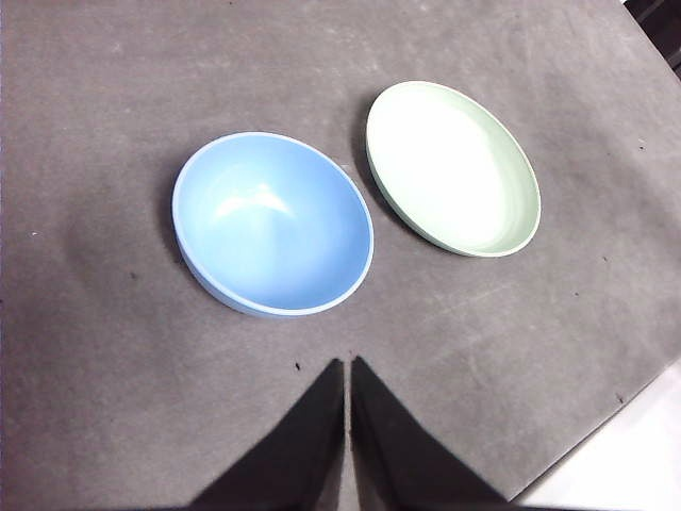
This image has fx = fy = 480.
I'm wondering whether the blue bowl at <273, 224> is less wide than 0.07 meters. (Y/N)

N

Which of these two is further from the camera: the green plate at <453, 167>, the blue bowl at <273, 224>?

the green plate

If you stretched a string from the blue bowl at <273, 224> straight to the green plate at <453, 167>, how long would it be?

22.3 centimeters

